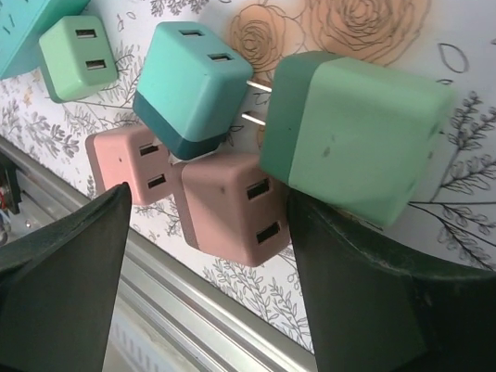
Tell me the distance between the camera and the green plug located at column 354, row 125. In centimeters, please. A rough figure will do. Write numbers in words.
Answer: ten centimetres
Would the green plug located at column 354, row 125 make it through a 3.6 centimetres-wide passage?
Answer: no
Work out how far the green plug located at column 354, row 125 is from the pink plug located at column 123, row 154. In centimeters, please. A rough figure will do. Write numbers in words.
Answer: twelve centimetres
